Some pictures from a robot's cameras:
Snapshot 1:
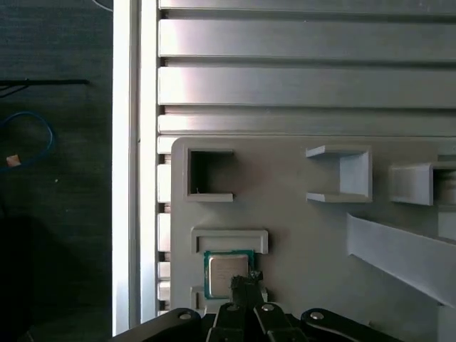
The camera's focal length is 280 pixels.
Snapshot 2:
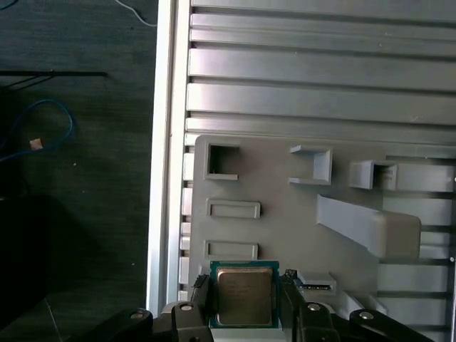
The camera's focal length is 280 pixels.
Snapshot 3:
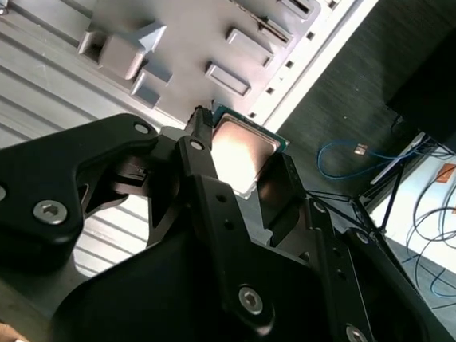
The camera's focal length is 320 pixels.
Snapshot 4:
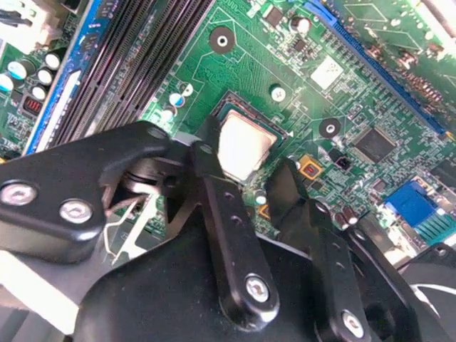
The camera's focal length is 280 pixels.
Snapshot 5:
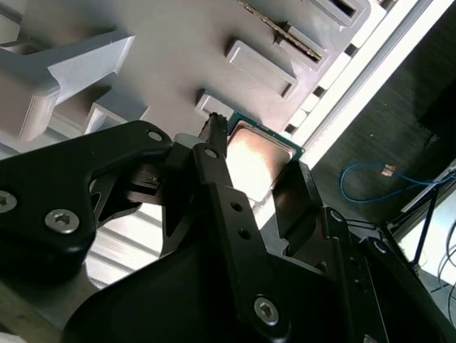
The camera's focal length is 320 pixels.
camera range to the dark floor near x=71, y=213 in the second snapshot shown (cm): 116.2
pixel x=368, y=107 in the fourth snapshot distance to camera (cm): 15.2
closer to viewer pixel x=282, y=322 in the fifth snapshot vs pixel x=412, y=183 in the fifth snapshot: pixel x=282, y=322 in the fifth snapshot
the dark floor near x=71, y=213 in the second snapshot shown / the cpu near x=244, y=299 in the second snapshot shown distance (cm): 121.0
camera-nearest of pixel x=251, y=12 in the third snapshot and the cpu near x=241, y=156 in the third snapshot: cpu near x=241, y=156 in the third snapshot
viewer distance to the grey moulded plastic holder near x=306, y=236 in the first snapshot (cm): 22.6
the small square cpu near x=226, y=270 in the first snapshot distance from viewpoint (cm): 21.1
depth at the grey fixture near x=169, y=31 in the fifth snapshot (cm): 24.5
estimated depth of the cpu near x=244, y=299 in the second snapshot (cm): 14.8
